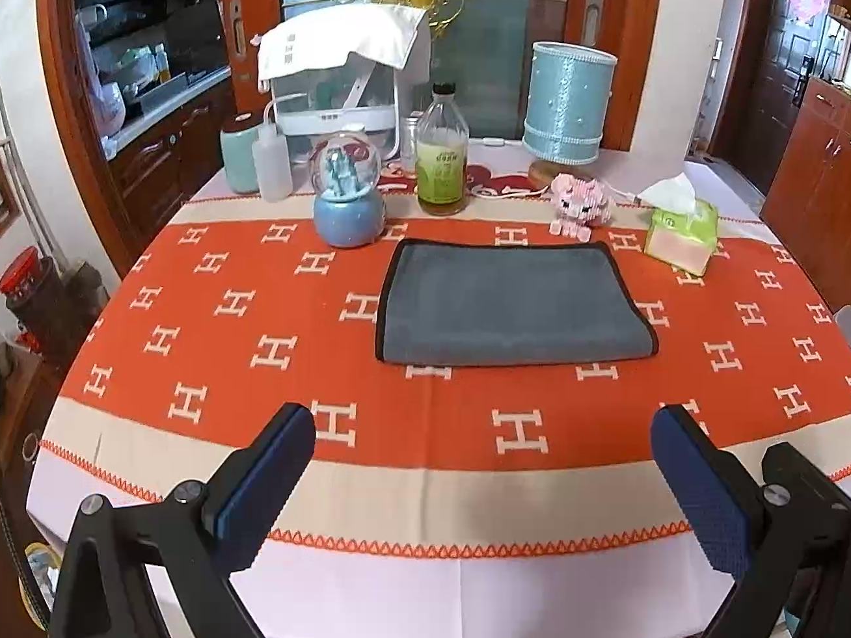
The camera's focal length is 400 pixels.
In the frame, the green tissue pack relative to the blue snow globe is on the right.
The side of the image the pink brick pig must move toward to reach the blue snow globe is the left.
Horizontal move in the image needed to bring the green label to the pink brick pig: right.
